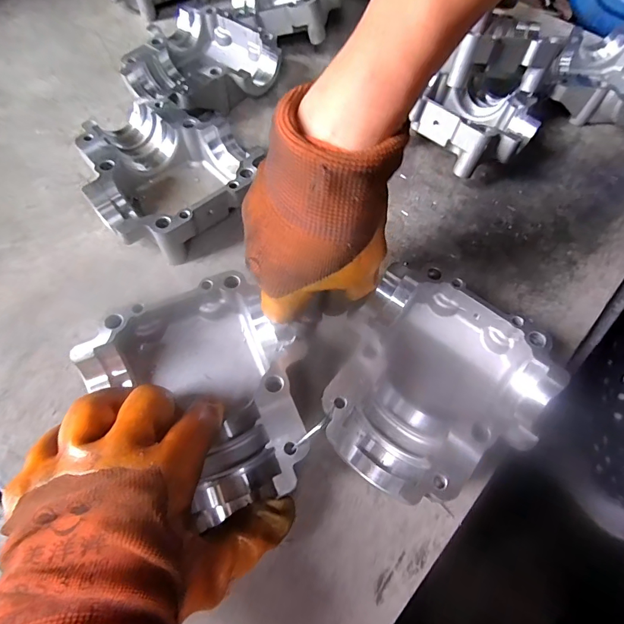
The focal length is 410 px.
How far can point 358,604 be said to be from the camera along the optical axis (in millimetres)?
234

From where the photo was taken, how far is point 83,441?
0.648 feet

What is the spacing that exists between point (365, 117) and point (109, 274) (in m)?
0.250

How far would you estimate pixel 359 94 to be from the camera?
0.173m

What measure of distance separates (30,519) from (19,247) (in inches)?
9.84

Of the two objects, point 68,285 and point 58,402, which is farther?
point 68,285

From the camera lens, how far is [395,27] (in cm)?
16.8

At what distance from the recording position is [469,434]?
0.787ft

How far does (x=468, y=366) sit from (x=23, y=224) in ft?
1.264

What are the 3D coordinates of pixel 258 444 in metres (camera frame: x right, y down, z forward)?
(-0.033, 0.082, 0.252)

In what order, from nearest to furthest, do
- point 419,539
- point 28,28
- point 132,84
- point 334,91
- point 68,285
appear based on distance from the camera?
point 334,91 < point 419,539 < point 68,285 < point 132,84 < point 28,28

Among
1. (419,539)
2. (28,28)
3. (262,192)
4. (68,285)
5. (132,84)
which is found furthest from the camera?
(28,28)

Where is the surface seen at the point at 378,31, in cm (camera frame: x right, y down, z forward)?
(2.8, -11.8, 17.2)

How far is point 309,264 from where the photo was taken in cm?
20.9

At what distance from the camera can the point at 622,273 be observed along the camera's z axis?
353 millimetres

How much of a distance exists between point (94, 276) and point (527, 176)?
0.408 m

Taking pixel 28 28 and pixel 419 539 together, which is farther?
pixel 28 28

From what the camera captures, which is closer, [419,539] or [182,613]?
[182,613]

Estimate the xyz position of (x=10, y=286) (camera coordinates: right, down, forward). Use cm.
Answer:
(-23.9, -2.0, 32.4)

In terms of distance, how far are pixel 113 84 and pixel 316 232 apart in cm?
39.7

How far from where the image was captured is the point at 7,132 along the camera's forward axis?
410 millimetres

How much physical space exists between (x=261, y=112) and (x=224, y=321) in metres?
0.256

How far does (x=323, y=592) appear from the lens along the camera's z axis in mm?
237
